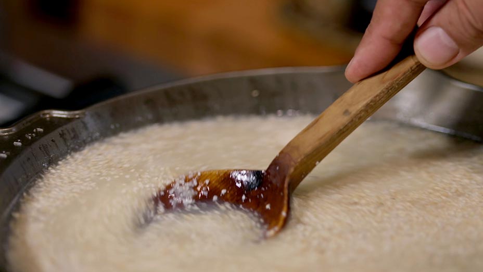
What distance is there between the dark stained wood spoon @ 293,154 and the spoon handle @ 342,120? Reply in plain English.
Roughly 3 cm in a straight line.

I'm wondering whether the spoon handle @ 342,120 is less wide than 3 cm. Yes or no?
yes

